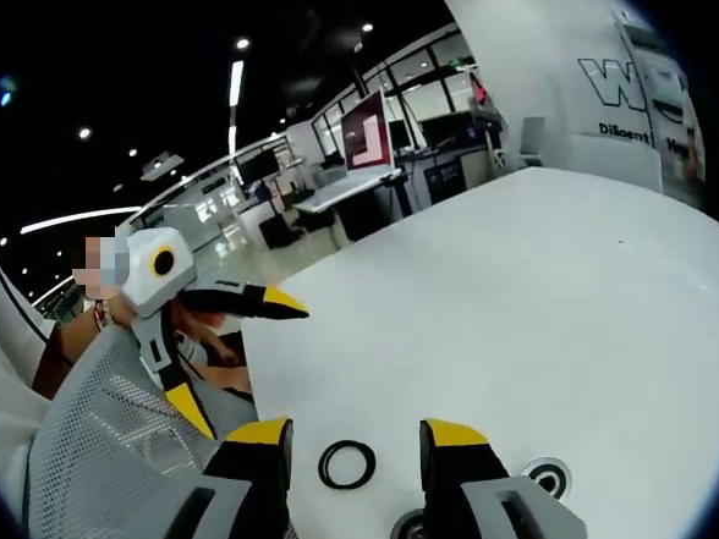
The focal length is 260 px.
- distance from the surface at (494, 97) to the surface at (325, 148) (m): 4.0
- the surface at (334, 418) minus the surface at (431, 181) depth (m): -1.8
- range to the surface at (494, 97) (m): 1.8
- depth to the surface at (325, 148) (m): 5.1
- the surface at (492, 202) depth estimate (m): 0.6
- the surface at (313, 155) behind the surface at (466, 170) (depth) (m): 3.1
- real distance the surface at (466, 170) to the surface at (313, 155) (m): 3.9
